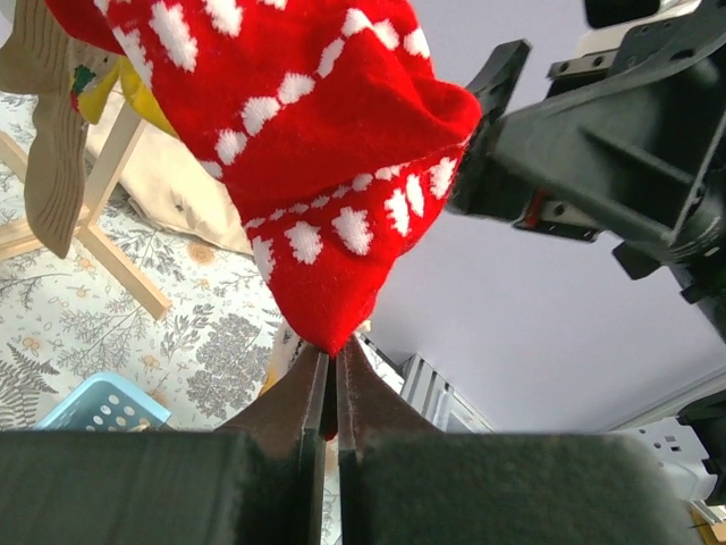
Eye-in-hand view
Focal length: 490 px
Distance from camera: which is greater, pixel 616,134 or pixel 342,30? Return JSON.
=> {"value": "pixel 616,134"}
Distance from camera: which is greater, pixel 10,307 or pixel 425,352? Return JSON.
=> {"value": "pixel 425,352"}
Distance from camera: which is greater, pixel 445,405 or pixel 159,49? Return JSON.
=> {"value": "pixel 445,405"}
Need depth of pixel 213,362 from the camera. Measure in inches. Return JSON.
=> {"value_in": 21}
